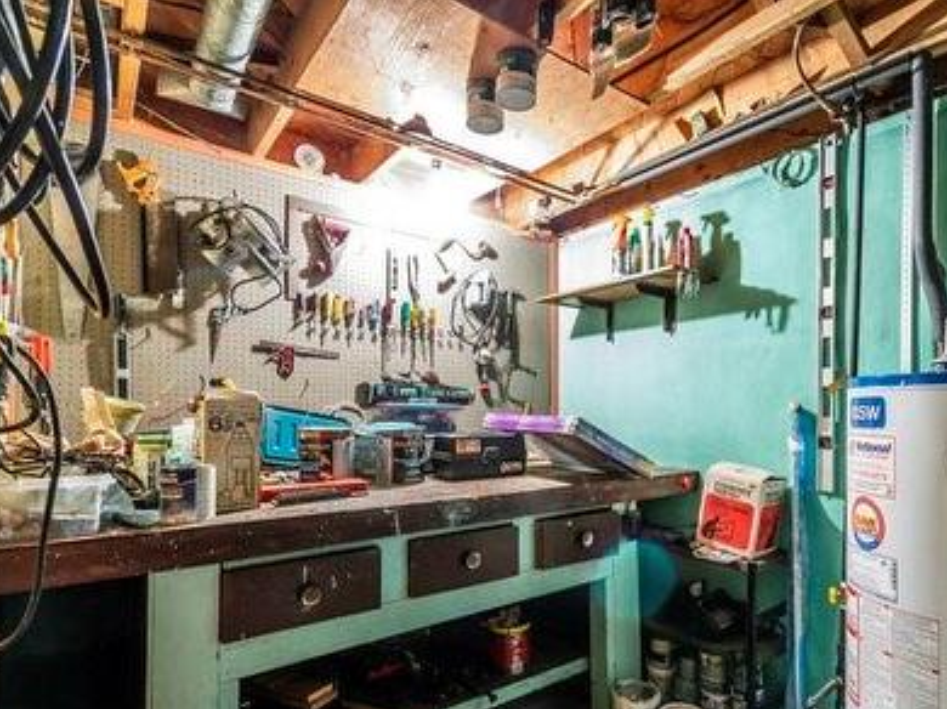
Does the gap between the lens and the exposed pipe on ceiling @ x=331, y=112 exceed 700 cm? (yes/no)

no

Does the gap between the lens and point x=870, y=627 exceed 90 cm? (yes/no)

yes

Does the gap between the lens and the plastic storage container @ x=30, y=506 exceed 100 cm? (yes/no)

yes

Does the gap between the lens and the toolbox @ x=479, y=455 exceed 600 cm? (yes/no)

no

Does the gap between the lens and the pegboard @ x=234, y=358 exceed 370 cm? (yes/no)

no

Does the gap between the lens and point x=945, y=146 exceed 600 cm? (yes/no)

no

